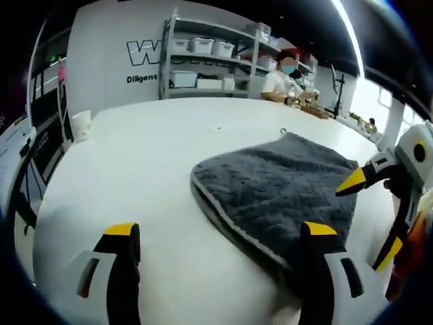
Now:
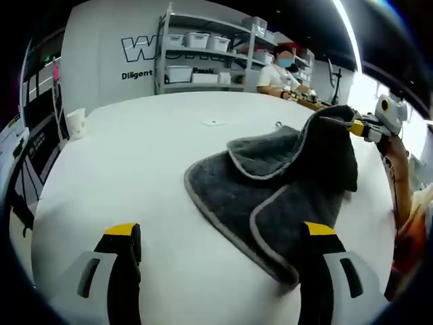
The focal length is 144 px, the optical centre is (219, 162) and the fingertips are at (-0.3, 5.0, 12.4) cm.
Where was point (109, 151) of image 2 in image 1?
[114, 153]
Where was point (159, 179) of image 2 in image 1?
[163, 181]
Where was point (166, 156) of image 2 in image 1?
[171, 160]
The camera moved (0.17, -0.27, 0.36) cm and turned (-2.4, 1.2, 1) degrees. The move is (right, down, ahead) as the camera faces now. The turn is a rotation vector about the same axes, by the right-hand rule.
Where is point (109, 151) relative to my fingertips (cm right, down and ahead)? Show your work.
In image 1: (114, 153)
Lens distortion: too large to triangulate
Depth by eye ≈ 23.8 cm
Right of the camera ≈ -23.3 cm
Down from the camera ≈ -2.4 cm
From the fingertips = (right, down, depth) - fingertips = (-23.3, -2.4, 23.8) - (-0.3, 5.0, 12.4) = (-23.0, -7.4, 11.4) cm
Would the fingertips close on that exact spot? no
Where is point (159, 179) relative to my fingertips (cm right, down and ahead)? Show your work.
In image 1: (163, 181)
Lens distortion: small
Corrected for the turn = (163, 181) rotated by (2.4, -1.2, -1) degrees = (160, 176)
Disparity in y = 176 - 179 = -3 px, too small to triangulate
Depth by eye ≈ 19.7 cm
Right of the camera ≈ -8.8 cm
Down from the camera ≈ 2.4 cm
From the fingertips = (right, down, depth) - fingertips = (-8.8, 2.4, 19.7) - (-0.3, 5.0, 12.4) = (-8.5, -2.6, 7.3) cm
Would the fingertips close on that exact spot? no
